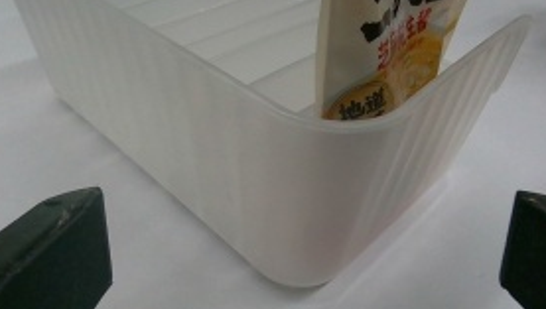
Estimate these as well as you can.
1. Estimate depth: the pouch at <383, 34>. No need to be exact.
I'd estimate 14 cm.
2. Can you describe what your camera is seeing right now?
A translucent white plastic bin with ribbed sides sits on a white surface, its rounded corner facing me. A food packet with printed Chinese characters stands upright inside it near that corner. Two dark gripper fingers show at the left and right edges.
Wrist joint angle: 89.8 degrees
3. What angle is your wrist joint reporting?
My wrist joint is reporting 89.8 degrees.
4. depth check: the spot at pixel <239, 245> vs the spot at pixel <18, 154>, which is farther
The farther one is the spot at pixel <18, 154>.
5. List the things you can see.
Plastic bin, food packet, white surface, two gripper fingers
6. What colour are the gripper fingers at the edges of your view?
The gripper fingers are black.
